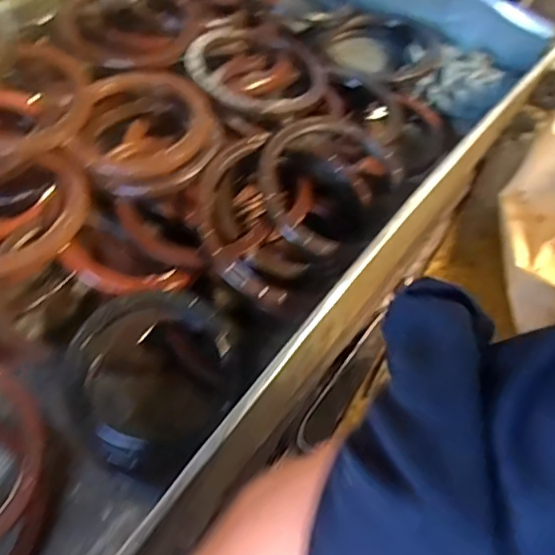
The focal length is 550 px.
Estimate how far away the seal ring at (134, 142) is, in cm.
56.4
